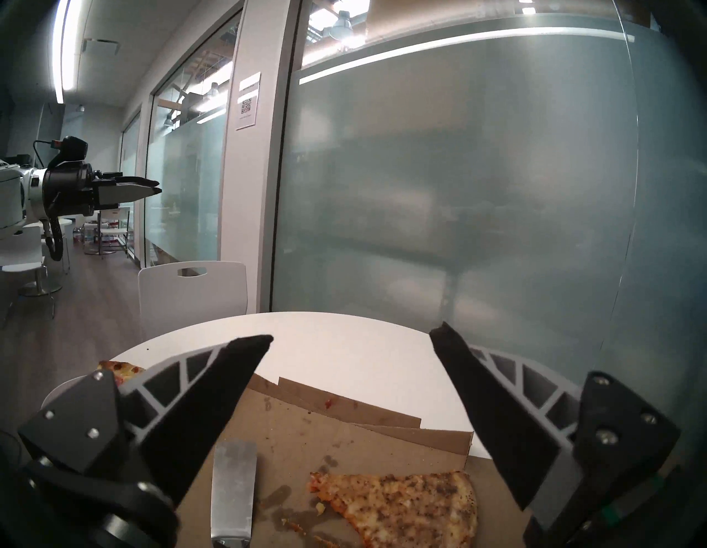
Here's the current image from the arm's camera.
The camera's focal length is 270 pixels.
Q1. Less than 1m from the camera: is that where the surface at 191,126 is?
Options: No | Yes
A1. No

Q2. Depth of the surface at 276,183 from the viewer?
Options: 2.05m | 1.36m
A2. 1.36m

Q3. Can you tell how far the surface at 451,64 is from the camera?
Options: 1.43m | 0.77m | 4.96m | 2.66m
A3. 0.77m

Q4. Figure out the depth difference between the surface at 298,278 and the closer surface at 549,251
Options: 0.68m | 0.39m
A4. 0.68m

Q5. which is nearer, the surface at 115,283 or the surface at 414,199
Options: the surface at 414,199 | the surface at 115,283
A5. the surface at 414,199

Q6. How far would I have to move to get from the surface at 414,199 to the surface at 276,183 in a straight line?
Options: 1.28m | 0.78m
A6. 0.78m

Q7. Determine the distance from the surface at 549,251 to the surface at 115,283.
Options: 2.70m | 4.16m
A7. 4.16m

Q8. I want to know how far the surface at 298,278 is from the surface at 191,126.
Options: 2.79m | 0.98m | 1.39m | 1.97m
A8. 1.97m

